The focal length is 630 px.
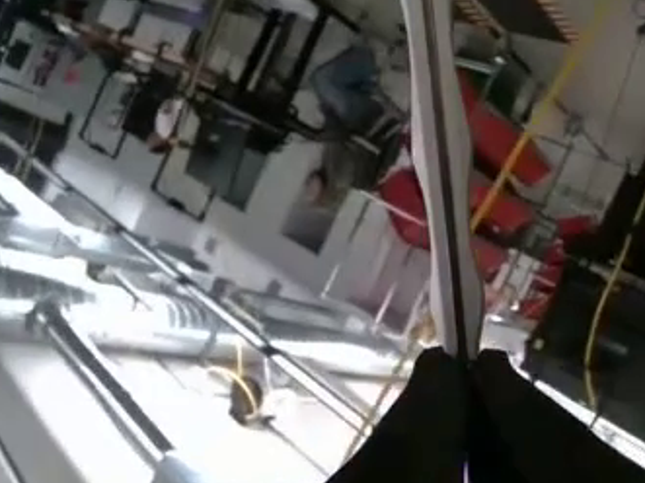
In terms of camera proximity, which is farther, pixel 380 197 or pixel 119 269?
pixel 119 269

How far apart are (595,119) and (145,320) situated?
350.8 cm

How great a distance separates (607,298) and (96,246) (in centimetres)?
401.5

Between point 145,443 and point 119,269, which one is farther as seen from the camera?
point 119,269

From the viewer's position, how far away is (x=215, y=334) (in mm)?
4887

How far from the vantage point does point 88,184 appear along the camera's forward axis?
5050mm

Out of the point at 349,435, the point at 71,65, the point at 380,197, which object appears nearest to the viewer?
the point at 380,197

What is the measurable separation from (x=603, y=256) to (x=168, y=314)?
11.348 feet

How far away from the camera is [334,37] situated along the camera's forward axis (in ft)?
13.236

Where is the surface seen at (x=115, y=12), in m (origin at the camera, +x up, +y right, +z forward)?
(1.556, -1.383, 4.581)

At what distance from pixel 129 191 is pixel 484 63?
283.5 centimetres

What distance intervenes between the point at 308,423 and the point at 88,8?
3.284 metres

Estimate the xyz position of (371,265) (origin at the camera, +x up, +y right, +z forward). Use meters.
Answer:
(-0.144, 0.291, 3.661)

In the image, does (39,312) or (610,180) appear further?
(39,312)

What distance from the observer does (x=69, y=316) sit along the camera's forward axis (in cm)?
480.6

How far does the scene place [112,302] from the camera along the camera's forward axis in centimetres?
494.6

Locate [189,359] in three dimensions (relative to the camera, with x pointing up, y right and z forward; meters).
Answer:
(-0.905, -0.990, 4.974)

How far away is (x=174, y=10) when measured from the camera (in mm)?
4432

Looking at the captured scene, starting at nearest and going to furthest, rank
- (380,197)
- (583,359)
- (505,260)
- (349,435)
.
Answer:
(583,359) → (380,197) → (505,260) → (349,435)

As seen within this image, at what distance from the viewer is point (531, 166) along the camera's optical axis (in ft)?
12.746

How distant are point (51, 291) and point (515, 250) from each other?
3272 mm

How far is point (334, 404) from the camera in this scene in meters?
4.440

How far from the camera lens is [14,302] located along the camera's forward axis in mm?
4617
